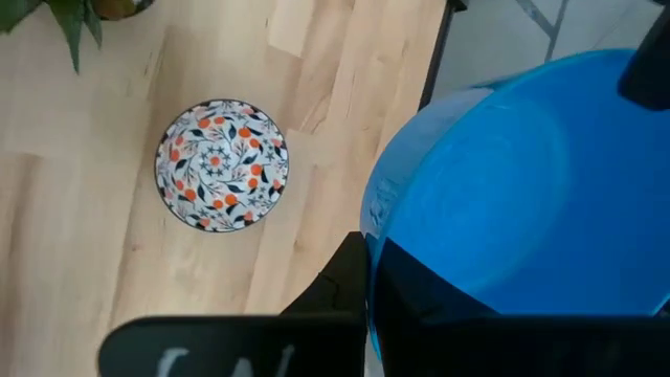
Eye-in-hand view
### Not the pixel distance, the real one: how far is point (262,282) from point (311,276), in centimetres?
7.0 cm

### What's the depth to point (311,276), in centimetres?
45.7 cm

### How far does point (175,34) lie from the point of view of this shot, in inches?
12.2 in

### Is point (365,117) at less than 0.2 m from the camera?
No

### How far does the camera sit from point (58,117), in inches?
10.9 in

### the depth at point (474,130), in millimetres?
128 mm

